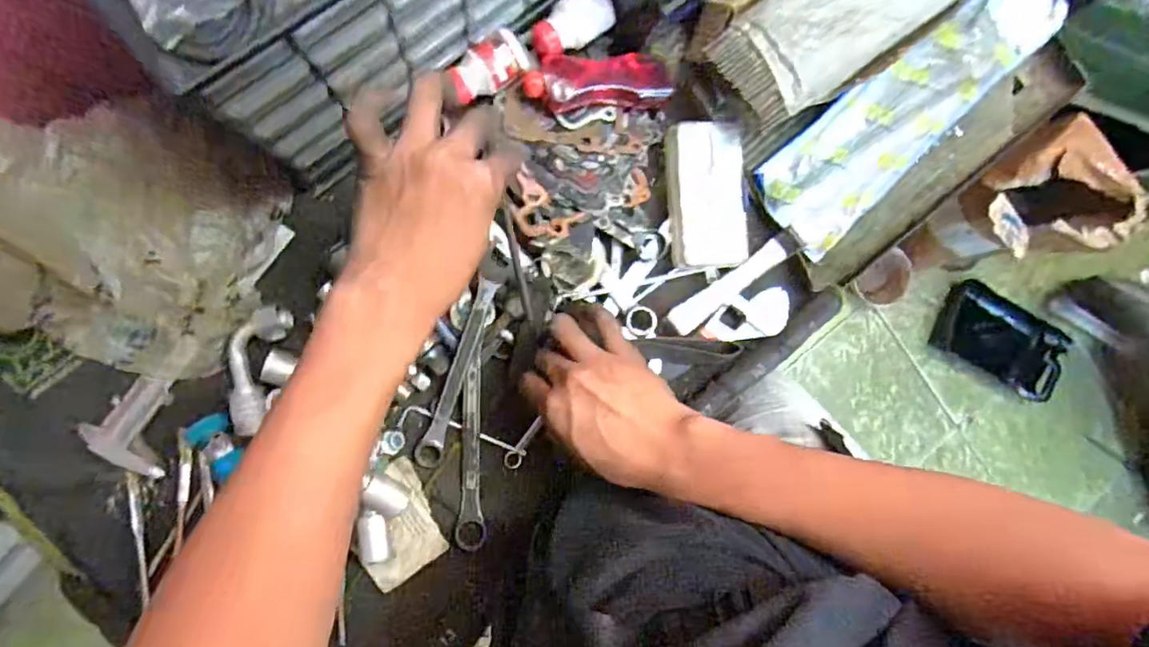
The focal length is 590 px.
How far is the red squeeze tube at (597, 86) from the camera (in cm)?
49.9
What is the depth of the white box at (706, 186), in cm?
51.5
